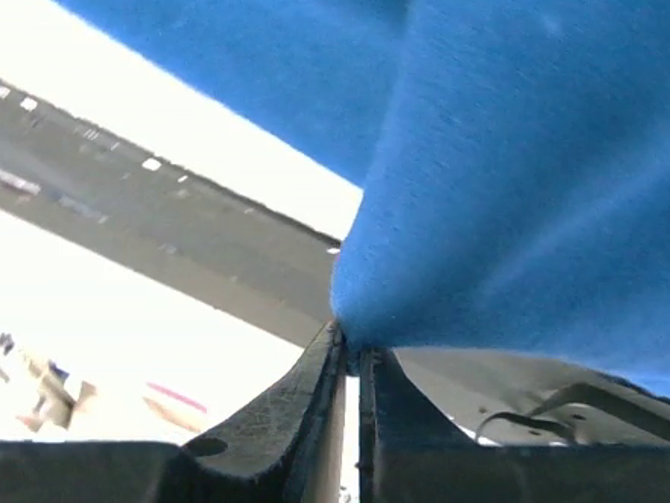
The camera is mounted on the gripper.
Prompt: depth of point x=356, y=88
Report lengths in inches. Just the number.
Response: 6.1

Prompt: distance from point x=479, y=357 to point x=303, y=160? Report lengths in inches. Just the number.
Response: 5.1

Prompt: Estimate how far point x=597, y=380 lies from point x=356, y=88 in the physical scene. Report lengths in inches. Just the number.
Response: 6.7

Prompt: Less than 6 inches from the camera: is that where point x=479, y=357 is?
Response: no

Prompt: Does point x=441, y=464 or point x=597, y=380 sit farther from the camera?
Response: point x=597, y=380

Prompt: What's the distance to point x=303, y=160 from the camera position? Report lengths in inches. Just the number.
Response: 7.8

